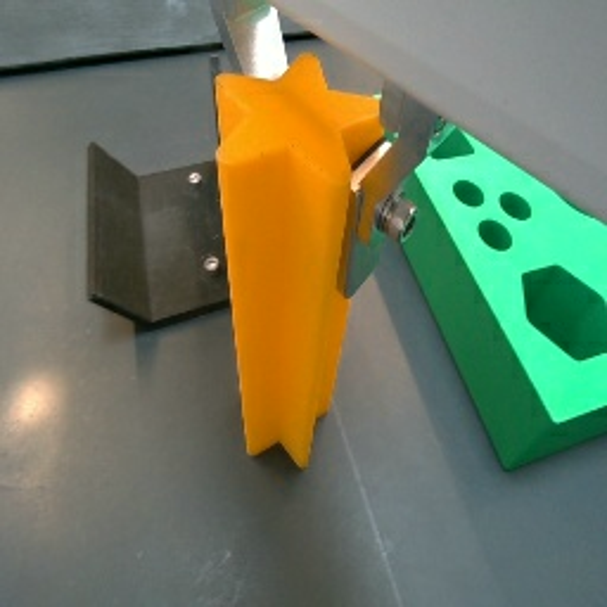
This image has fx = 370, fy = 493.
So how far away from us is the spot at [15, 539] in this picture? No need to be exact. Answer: I'd say 7 inches.
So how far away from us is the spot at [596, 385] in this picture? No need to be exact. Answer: I'd say 7 inches.
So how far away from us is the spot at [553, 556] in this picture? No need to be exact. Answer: I'd say 8 inches.
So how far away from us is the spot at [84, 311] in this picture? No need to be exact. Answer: I'd say 10 inches.
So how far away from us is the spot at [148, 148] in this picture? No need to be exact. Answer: I'd say 13 inches.
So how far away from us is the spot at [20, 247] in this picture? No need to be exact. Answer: I'd say 11 inches.
